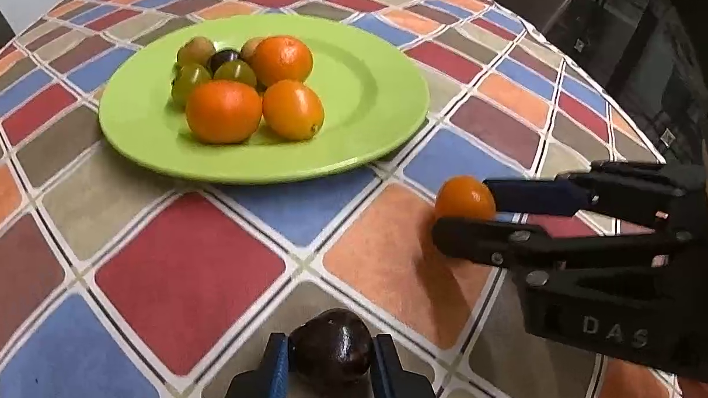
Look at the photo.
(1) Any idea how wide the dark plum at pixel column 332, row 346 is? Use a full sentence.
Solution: The dark plum at pixel column 332, row 346 measures 2.8 centimetres across.
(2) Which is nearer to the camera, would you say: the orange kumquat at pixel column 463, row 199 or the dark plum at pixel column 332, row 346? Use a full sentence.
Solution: Comparing the orange kumquat at pixel column 463, row 199 with the dark plum at pixel column 332, row 346, the nearer to the camera is the dark plum.
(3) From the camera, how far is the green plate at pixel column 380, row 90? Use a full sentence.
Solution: The camera is separated from the green plate at pixel column 380, row 90 by 22.3 centimetres.
